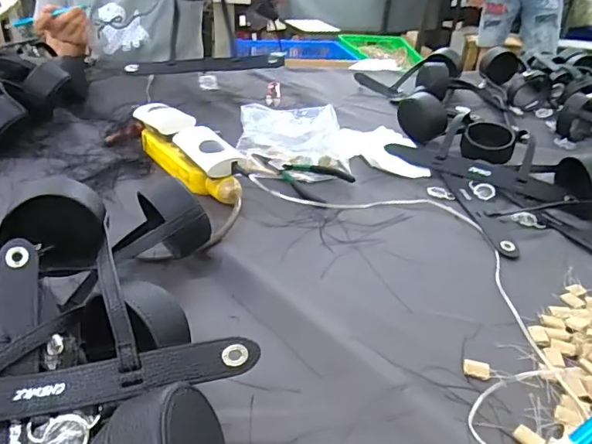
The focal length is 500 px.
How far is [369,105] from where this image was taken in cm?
89.6

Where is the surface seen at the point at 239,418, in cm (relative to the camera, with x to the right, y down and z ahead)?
(-4.0, 14.0, 35.4)

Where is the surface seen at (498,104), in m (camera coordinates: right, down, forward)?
(0.381, -0.221, 0.931)

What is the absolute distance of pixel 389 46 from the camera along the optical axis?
272.7 centimetres

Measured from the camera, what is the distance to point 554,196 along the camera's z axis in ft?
2.159

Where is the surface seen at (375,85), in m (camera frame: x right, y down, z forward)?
(0.157, -0.268, 0.976)

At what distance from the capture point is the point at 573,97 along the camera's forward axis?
2.786ft

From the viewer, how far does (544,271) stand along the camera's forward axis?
52.7 cm

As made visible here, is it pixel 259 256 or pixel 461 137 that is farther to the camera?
pixel 461 137

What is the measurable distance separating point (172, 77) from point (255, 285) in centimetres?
59.0

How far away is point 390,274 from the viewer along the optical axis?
0.507 m

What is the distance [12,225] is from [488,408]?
39.4cm

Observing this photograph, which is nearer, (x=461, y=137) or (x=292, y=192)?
(x=292, y=192)

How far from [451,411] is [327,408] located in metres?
0.092

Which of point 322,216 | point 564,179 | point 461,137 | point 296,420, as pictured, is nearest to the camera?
point 296,420

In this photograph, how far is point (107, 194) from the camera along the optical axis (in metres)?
0.609

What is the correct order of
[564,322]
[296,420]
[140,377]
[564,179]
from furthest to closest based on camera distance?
[564,179] → [564,322] → [296,420] → [140,377]

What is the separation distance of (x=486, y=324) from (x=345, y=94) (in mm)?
640

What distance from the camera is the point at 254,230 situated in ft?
1.818

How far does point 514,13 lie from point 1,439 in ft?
8.564

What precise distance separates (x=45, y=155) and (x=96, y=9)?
0.530 meters

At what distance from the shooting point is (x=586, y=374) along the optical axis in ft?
1.295
